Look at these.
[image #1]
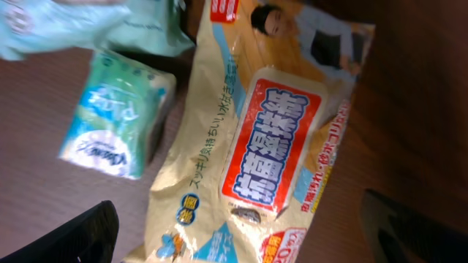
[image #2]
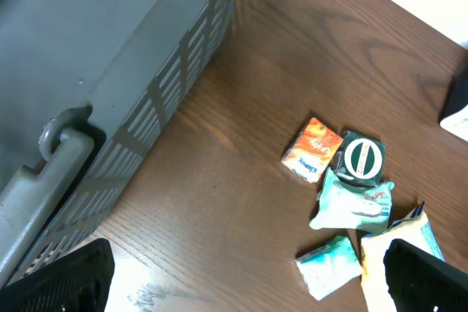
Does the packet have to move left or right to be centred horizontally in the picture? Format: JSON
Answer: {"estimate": "left"}
